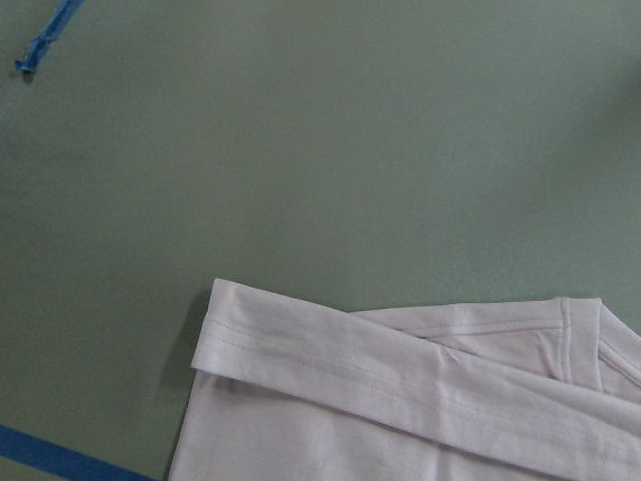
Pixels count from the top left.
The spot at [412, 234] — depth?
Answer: about 26.6 cm
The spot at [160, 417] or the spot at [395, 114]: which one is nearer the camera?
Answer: the spot at [160, 417]
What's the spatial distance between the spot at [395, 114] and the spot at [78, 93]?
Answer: about 16.3 cm
